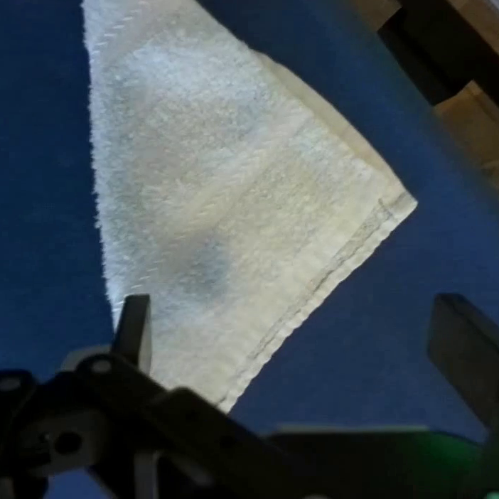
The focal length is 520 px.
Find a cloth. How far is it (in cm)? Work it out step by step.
Position in the image: (252, 199)
Opposite edges: (103, 256), (279, 66)
Span in pixels = √((279 - 103)² + (256 - 66)²) = 259 px
Real span ≈ 13.6 cm
Distance from the camera = focal length × real span / span in pixels = 520 × 13.6 / 259 = 27.3 cm
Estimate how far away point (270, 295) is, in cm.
28.1
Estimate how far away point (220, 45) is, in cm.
27.2
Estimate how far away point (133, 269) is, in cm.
27.3
